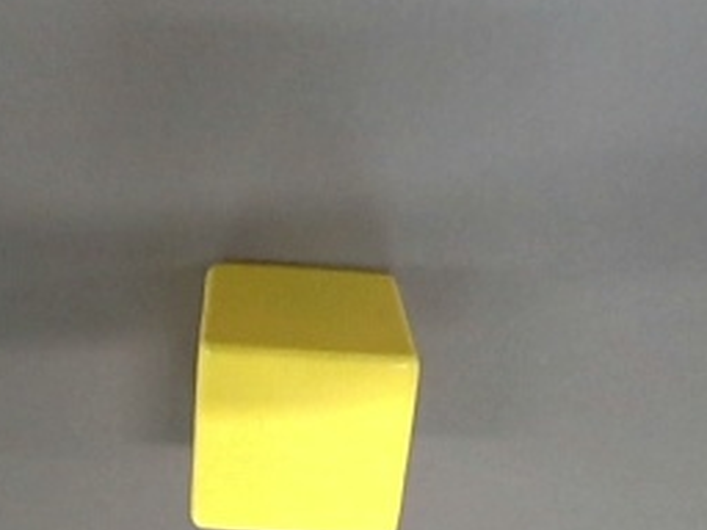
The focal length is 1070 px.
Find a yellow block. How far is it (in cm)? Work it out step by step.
Position in the image: (305, 349)
Opposite edges: (198, 394), (413, 409)
Apparent size = √((413 − 198)² + (409 − 394)²) = 216 px
Actual size ≈ 4.8 cm
Depth = focal length × actual size / apparent size = 1070 × 4.8 / 216 = 23.8 cm
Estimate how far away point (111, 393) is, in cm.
29.7
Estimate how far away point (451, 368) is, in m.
0.289
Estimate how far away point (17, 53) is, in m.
0.266
